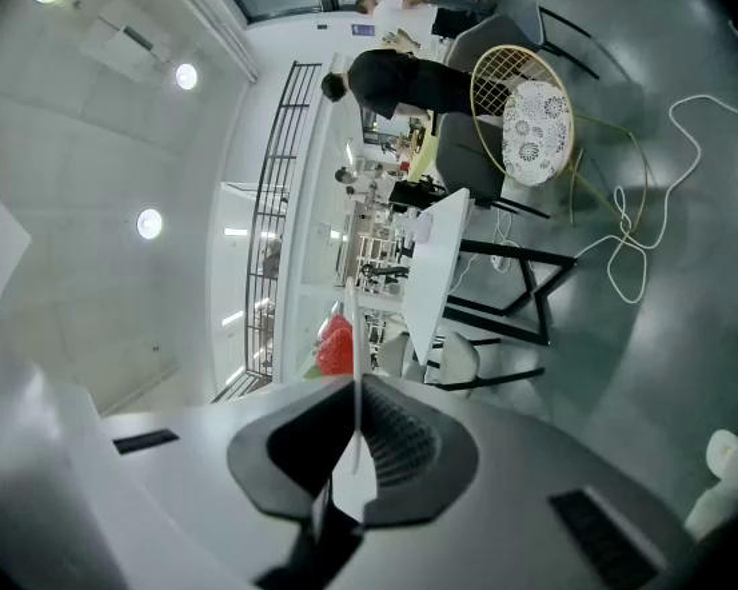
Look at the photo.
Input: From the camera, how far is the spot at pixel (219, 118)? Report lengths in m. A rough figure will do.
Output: 3.0 meters
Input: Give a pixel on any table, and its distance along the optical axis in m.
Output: (441, 268), 0.8 meters
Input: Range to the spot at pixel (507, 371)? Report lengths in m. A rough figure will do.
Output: 1.2 meters
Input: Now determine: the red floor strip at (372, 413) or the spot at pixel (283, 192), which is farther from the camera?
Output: can't see any red floor strip
